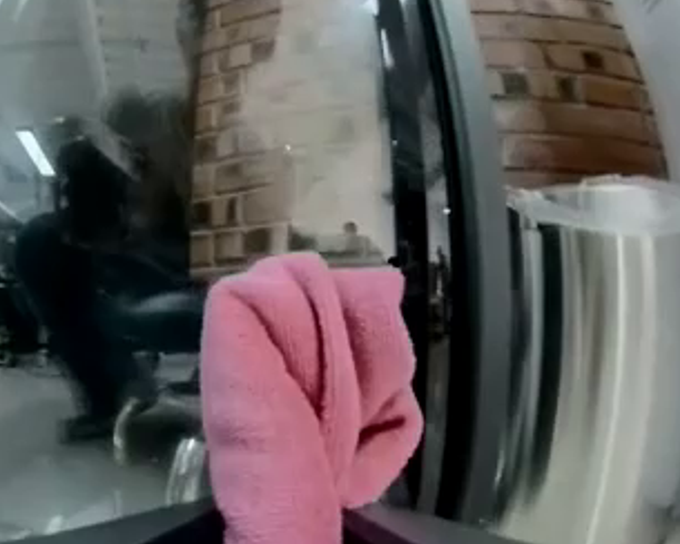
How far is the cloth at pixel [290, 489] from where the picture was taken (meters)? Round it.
0.06 m.
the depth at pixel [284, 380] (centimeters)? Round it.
Depth: 8 cm.
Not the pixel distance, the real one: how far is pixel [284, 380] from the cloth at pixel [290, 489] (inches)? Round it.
Close to 1 in.
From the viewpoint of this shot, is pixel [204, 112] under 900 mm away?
Yes
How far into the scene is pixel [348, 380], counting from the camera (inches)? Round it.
I'd say 3 in.
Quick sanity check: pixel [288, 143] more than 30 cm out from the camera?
Yes
